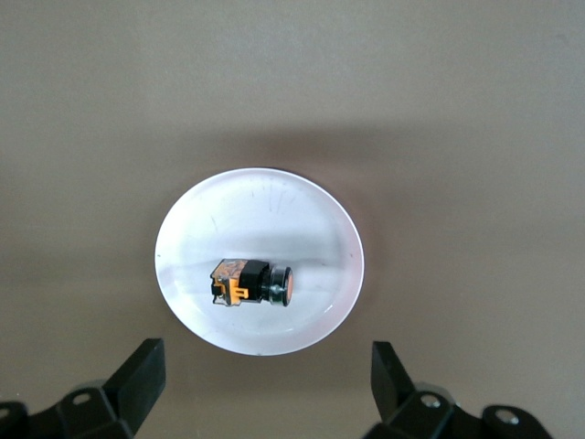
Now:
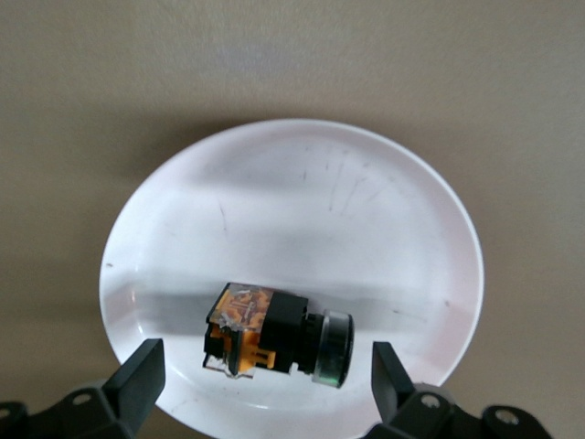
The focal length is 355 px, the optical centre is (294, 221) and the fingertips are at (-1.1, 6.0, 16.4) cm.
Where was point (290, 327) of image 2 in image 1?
[253, 275]
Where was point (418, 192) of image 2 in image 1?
[316, 194]
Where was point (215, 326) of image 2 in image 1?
[215, 279]
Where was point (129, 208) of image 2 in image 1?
[164, 226]
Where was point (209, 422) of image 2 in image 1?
[225, 342]
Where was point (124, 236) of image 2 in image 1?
[164, 241]
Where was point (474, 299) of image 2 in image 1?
[360, 252]
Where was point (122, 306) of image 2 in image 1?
[168, 279]
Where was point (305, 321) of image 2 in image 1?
[262, 272]
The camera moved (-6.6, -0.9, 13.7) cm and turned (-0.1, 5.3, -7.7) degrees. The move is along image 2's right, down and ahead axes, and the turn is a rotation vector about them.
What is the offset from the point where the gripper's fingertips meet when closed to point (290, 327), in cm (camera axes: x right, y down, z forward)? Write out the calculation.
Match in image 1: (253, 275)
Lens distortion: small
With the camera's turn undone = (253, 275) rotated by (0.1, -5.3, 7.7) degrees = (212, 267)
Disparity in x = 212 - 290 = -78 px
Pixels from centre = 212 - 294 = -82 px
Depth = (focal length * move right - pixels from centre * move ahead) / disparity = (355 * (-6.6) - (-82) * 13.7) / (-78) = (-2343 - (-1123.4)) / (-78) = -1219.6 / (-78) = 15.6 cm
Right of the camera = (x - centre x) * depth / focal length = (290 - 294) * 15.6 / 355 = -0.2 cm
Down from the camera = (y - centre y) * depth / focal length = (327 - 221) * 15.6 / 355 = 4.7 cm
From the fingertips = (right, down, depth) - fingertips = (-0.2, 4.7, 15.6) - (-1.1, 6.0, 16.4) = (0.9, -1.3, -0.8) cm
Between the fingers? maybe
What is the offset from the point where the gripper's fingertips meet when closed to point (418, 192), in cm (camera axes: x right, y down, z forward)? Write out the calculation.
Match in image 1: (316, 194)
Lens distortion: small
With the camera's turn undone = (316, 194) rotated by (0.1, -5.3, 7.7) degrees = (287, 194)
Disparity in x = 287 - 418 = -131 px
Pixels from centre = 287 - 294 = -7 px
Depth = (focal length * move right - pixels from centre * move ahead) / disparity = (355 * (-6.6) - (-7) * 13.7) / (-131) = (-2343 - (-95.9)) / (-131) = -2247.1 / (-131) = 17.2 cm
Right of the camera = (x - centre x) * depth / focal length = (418 - 294) * 17.2 / 355 = 6.0 cm
Down from the camera = (y - centre y) * depth / focal length = (192 - 221) * 17.2 / 355 = -1.4 cm
From the fingertips = (right, down, depth) - fingertips = (6.0, -1.4, 17.2) - (-1.1, 6.0, 16.4) = (7.1, -7.4, 0.8) cm
Between the fingers? no
